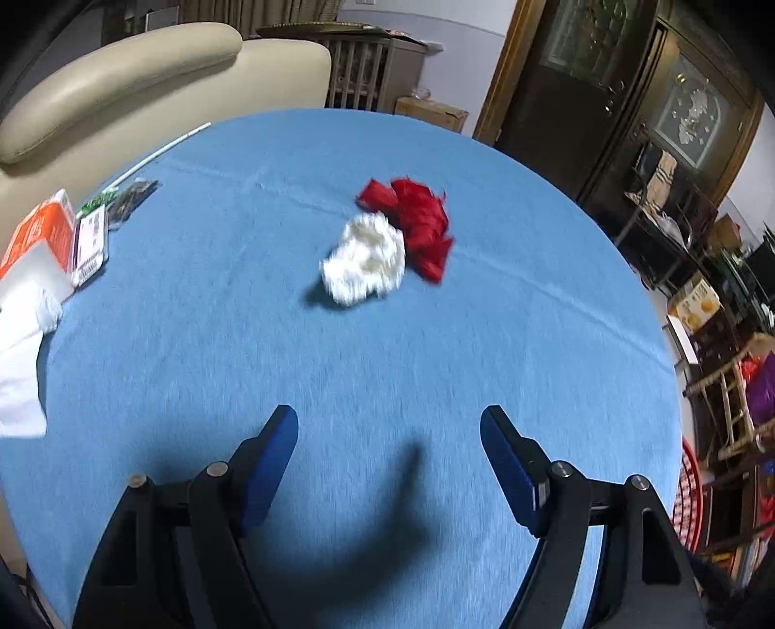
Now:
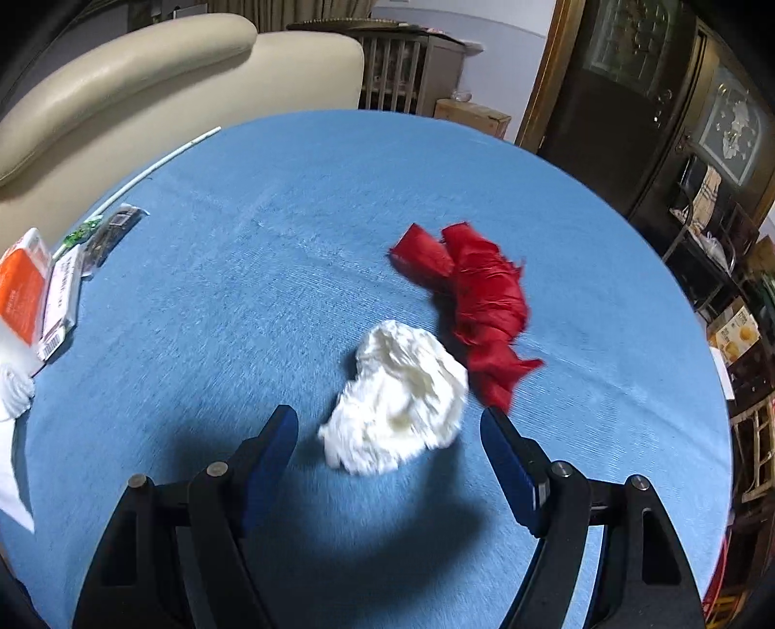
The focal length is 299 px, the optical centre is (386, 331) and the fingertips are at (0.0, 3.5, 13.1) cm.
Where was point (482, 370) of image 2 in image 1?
[416, 249]
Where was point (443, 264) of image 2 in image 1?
[391, 200]
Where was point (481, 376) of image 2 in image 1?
[415, 253]
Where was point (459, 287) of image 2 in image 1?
[401, 209]
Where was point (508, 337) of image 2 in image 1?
[435, 233]
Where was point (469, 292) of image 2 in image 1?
[408, 212]
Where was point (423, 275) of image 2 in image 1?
[379, 209]
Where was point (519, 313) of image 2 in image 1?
[441, 219]
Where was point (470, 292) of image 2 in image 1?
[408, 211]
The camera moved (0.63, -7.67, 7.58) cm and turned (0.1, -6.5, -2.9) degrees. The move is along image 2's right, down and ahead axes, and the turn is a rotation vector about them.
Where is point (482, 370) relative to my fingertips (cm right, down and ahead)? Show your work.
Match in image 1: (416, 249)
Lens distortion: small
Corrected for the turn = (416, 249) rotated by (-0.1, 6.5, 2.9) degrees = (455, 251)
Shift in y = 251 - 370 = -119 px
Pixels from centre = 251 - 331 = -80 px
Depth = (focal length * move down - pixels from centre * move ahead) / shift = (299 * (-7.67) - (-80) * 7.58) / (-119) = (-2293.33 - (-606.4)) / (-119) = -1686.93 / (-119) = 14.2 cm
Right of the camera ~ 4.7 cm
Down from the camera ~ 1.9 cm
Offset = (right, down, depth) - fingertips = (4.7, 1.9, 14.2) - (0.0, 3.5, 13.1) = (4.7, -1.6, 1.1) cm
Between the fingers? maybe
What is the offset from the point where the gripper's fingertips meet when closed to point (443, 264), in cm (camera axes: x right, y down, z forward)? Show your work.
Match in image 1: (391, 200)
Lens distortion: too large to triangulate
Depth by eye ~ 16.4 cm
Right of the camera = (x - centre x) * depth / focal length = (443 - 386) * 16.4 / 299 = 3.1 cm
Down from the camera = (y - centre y) * depth / focal length = (264 - 331) * 16.4 / 299 = -3.7 cm
Offset = (right, down, depth) - fingertips = (3.1, -3.7, 16.4) - (0.0, 3.5, 13.1) = (3.1, -7.2, 3.3) cm
Between the fingers? no
